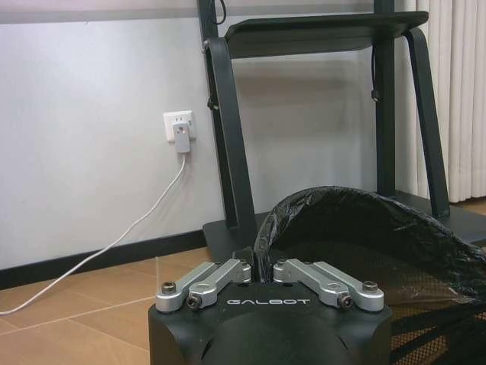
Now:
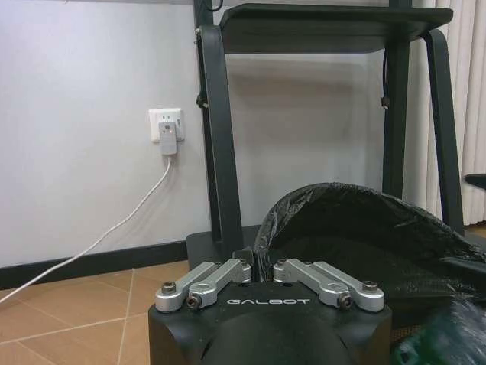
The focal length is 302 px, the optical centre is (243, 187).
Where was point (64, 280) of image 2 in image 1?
[97, 269]
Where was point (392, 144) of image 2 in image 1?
[383, 132]
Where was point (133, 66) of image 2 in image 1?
[147, 75]
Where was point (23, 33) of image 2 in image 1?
[51, 52]
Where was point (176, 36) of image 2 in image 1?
[184, 46]
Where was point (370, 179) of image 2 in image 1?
[365, 165]
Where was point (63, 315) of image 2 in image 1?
[102, 297]
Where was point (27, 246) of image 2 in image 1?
[63, 240]
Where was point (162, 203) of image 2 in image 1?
[179, 196]
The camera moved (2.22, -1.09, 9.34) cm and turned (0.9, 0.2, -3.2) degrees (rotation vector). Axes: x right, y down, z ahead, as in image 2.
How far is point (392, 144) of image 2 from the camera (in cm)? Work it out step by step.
In image 1: (383, 132)
Lens distortion: small
With the camera's turn undone = (383, 132) rotated by (-0.9, -0.2, 3.2) degrees = (384, 145)
Shift in x = 384 - 392 = -8 px, too small to triangulate
Estimated depth ~ 84.3 cm
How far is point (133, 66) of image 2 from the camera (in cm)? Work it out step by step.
In image 1: (147, 75)
Lens distortion: small
With the camera's turn undone = (147, 75) rotated by (-0.9, -0.2, 3.2) degrees = (153, 75)
Shift in x = 153 - 133 = 20 px
Pixels from centre = 153 - 243 = -90 px
Depth = (focal length * move right - pixels from centre * move ahead) / shift = (302 * 2.22 - (-90) * 9.34) / 20 = (670.44 - (-840.6)) / 20 = 1511.04 / 20 = 75.6 cm
